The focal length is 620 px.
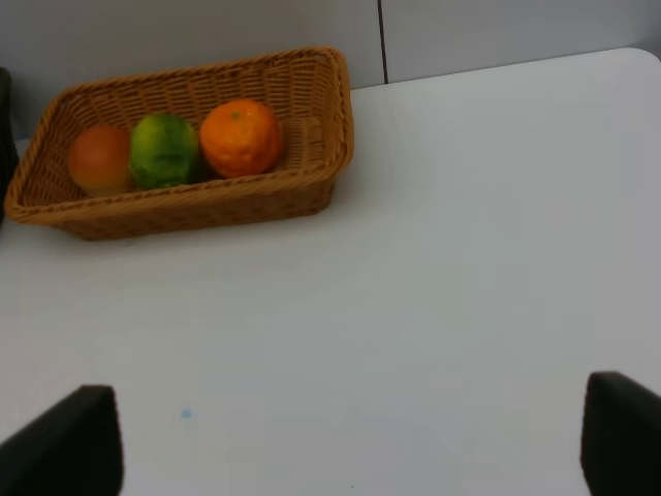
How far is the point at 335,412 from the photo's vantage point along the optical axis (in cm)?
41.2

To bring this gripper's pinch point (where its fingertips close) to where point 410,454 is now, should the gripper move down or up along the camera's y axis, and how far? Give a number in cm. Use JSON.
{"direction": "down", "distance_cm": 9.4}

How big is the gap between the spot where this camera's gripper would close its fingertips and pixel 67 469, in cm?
5.0

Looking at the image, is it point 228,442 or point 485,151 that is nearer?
point 228,442

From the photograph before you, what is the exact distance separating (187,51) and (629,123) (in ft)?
1.386

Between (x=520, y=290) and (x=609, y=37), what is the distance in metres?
0.343

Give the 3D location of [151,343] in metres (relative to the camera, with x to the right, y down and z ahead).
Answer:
(-0.135, 0.070, 0.477)

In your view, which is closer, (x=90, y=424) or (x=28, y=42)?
(x=90, y=424)

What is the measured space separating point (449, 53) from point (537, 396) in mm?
386

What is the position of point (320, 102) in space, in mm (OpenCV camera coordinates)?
(-8, -146, 611)

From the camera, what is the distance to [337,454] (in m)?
0.392

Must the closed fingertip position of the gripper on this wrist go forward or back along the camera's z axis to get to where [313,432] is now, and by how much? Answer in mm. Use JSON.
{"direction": "forward", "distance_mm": 286}

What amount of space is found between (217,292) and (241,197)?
0.079 meters

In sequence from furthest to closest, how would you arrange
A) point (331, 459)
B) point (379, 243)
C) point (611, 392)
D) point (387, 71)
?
1. point (387, 71)
2. point (379, 243)
3. point (331, 459)
4. point (611, 392)

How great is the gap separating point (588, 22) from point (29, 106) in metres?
0.576

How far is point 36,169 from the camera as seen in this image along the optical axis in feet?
1.781

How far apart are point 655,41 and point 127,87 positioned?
53.8 centimetres

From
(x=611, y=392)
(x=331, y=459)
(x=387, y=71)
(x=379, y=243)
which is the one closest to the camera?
(x=611, y=392)

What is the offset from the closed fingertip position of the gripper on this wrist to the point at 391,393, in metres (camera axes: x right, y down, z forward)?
(0.038, 0.063, 0.296)

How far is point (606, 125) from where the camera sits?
568mm

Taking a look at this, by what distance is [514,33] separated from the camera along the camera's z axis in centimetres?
63.3

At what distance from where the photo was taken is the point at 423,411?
1.322ft

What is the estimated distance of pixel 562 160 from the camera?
0.546 meters

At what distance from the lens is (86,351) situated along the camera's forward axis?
1.579ft

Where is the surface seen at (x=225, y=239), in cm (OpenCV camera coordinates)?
(-9.0, -1.1, 54.3)

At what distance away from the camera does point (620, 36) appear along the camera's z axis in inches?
25.30

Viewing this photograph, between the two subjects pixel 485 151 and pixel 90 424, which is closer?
pixel 90 424
